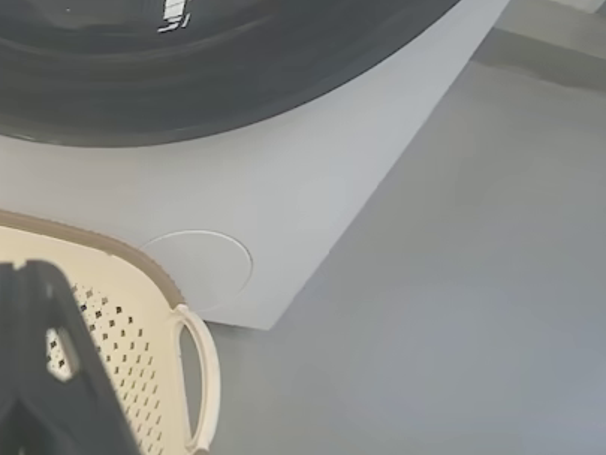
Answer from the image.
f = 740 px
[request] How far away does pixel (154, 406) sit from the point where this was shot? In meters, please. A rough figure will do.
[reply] 0.50 meters
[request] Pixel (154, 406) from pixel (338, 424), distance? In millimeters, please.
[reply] 210 millimeters
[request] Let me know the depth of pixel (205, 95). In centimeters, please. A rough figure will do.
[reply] 42 centimeters
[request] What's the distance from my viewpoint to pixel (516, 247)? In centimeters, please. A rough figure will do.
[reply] 101 centimeters
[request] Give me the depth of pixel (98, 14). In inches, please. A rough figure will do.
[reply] 15 inches
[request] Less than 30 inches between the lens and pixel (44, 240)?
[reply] yes
